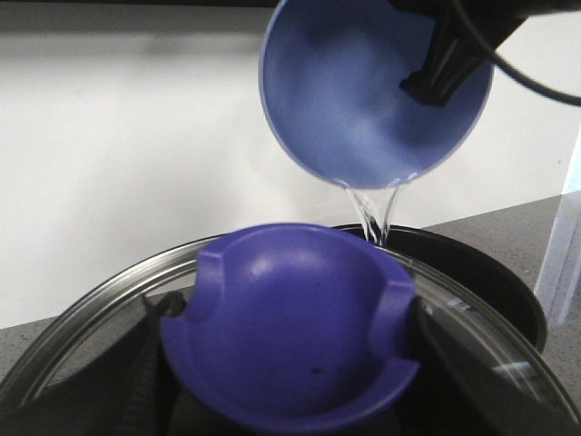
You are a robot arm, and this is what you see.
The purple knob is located 0.6cm from the end effector's fingertips.
